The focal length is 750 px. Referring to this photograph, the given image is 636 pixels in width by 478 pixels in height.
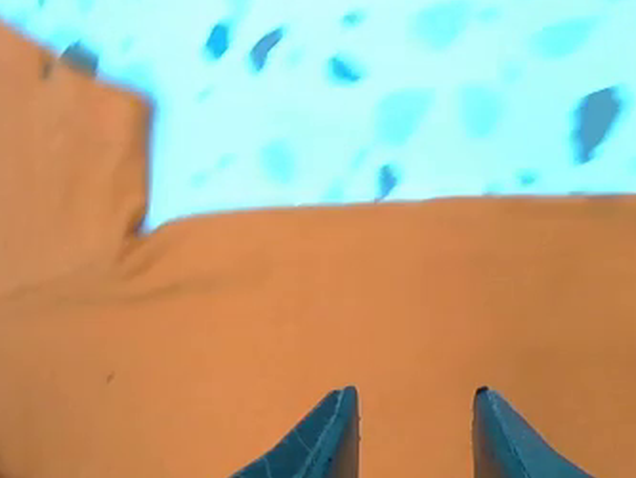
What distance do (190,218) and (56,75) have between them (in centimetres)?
9.4

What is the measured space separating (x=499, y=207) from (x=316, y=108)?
0.257ft

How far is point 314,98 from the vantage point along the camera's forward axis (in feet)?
0.92

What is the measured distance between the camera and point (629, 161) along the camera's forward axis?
223 mm

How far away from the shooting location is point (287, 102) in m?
0.29

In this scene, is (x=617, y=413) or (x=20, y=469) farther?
(x=20, y=469)

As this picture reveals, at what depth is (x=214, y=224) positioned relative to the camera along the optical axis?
30.3 centimetres

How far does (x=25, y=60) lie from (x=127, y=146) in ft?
0.23

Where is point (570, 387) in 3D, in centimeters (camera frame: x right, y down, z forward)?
(8.1, 4.7, 23.1)

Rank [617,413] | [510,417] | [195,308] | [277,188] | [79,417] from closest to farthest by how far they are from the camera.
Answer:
[510,417] → [617,413] → [277,188] → [195,308] → [79,417]

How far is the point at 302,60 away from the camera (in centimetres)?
28.3

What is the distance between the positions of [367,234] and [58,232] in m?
0.15

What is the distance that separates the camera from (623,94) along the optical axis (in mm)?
224

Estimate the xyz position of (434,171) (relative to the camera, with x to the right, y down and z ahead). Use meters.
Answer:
(0.040, -0.023, 0.256)

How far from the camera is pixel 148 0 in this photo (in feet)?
1.05

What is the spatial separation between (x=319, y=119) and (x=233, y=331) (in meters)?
0.09

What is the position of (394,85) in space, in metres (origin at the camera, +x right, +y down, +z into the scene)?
(0.027, -0.053, 0.264)

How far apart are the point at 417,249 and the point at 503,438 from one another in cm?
15.4

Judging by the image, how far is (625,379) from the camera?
0.730 feet

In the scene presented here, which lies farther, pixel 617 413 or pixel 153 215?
pixel 153 215

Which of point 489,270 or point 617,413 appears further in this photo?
point 489,270

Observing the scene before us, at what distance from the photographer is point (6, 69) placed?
14.24 inches

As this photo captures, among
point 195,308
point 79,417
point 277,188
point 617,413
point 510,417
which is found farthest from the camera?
point 79,417
